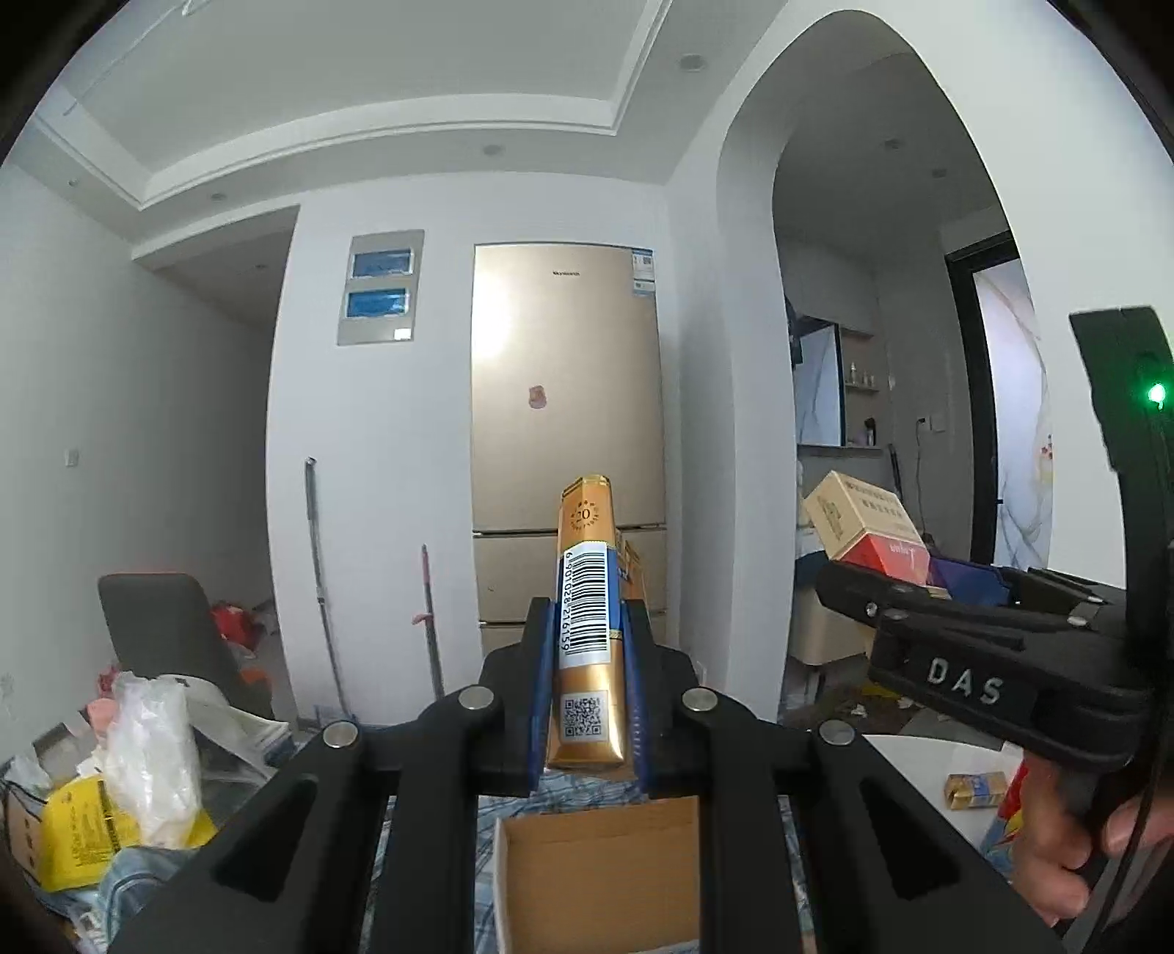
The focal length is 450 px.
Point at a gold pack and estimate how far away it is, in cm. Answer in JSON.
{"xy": [587, 632], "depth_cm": 10.2}
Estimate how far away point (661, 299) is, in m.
1.737
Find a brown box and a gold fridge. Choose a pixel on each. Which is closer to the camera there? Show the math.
Brown box: pixel (593, 882), depth: about 30.4 cm
Gold fridge: pixel (566, 412), depth: about 117.7 cm
Comparison: 30.4 < 117.7
Closer: brown box
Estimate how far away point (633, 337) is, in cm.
119.9
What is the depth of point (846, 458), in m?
1.882
